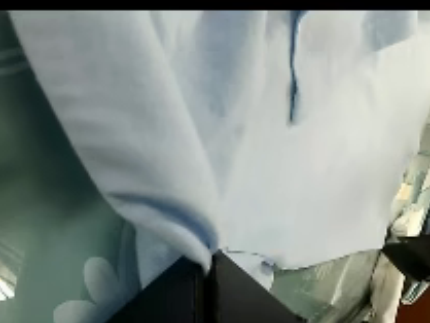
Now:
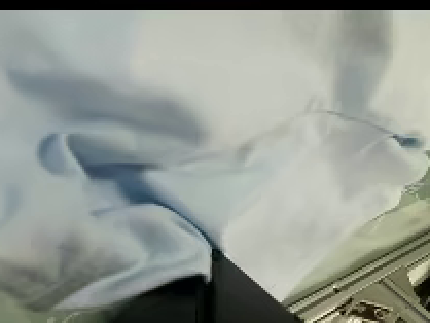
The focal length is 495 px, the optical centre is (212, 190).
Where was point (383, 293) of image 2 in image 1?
out of view
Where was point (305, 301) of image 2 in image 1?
out of view
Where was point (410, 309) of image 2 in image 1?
out of view
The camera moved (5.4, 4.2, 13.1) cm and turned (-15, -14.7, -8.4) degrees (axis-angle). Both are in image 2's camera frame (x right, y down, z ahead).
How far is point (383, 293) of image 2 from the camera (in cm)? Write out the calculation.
Same point in image 1: out of view, so can't triangulate
Estimated depth ≈ 34.3 cm
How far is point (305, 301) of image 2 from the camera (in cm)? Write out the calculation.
Same point in image 1: out of view, so can't triangulate
Estimated depth ≈ 31.6 cm
